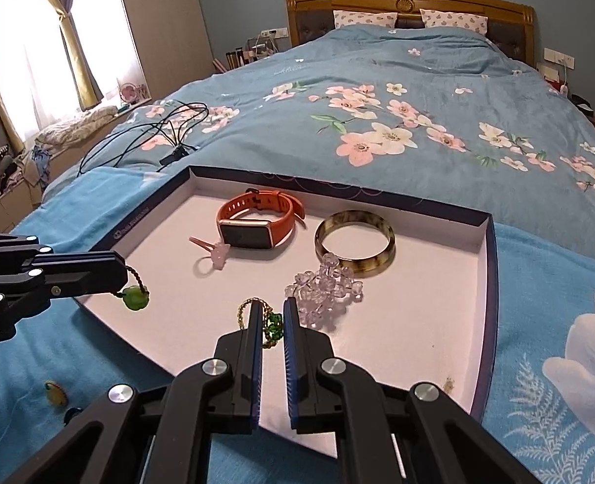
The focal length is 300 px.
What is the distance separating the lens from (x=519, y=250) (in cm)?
19.5

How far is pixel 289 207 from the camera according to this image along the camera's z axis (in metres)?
0.252

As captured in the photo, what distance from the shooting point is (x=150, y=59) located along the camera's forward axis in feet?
6.274

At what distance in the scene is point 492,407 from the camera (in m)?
0.124

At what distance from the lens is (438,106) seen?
67.6 cm

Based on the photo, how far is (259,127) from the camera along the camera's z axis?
0.546 m

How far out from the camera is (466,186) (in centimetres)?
37.8

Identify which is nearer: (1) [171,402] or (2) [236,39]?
(1) [171,402]

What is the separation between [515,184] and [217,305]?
1.537 ft

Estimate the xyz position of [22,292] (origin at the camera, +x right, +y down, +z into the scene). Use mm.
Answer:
(-120, 24, 91)

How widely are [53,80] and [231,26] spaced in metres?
1.607

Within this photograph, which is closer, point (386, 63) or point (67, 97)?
point (386, 63)

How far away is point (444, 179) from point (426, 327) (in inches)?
11.65

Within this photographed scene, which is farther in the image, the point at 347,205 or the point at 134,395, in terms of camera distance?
the point at 347,205

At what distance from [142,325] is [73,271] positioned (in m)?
0.087

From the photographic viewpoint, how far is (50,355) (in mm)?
173

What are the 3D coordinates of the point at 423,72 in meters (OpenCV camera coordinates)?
(0.495, -0.639, 0.951)

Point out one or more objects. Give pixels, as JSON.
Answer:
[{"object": "orange watch", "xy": [257, 222]}, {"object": "pink ring", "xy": [209, 260]}, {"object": "tortoiseshell bangle", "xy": [354, 241]}, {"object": "clear crystal bracelet", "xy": [325, 285]}, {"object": "gold chain", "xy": [245, 307]}]
